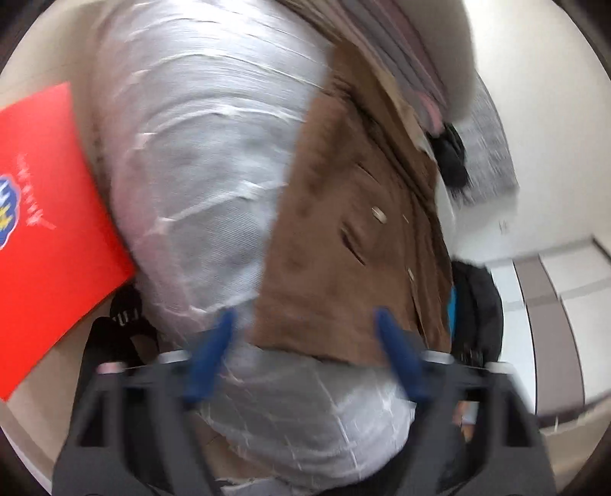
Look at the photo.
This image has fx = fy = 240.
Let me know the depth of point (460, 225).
roughly 187.5 cm
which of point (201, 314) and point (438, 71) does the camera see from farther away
point (438, 71)
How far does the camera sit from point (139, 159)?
roughly 13.2 cm
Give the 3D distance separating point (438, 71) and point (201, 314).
roughly 91.3 cm
